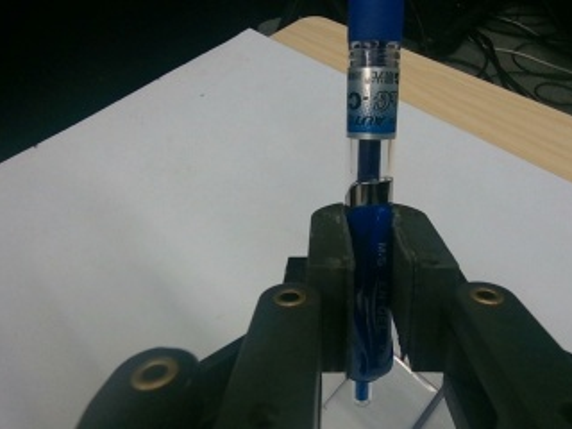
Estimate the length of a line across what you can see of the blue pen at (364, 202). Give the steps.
Actual span ~ 1.1 cm
Edges: (347, 202), (390, 203)
Span in the image = sqrt((390 - 347)**2 + (203 - 202)**2) = 43 px
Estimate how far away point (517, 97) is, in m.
0.352
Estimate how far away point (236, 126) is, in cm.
32.8
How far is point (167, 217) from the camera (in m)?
0.273
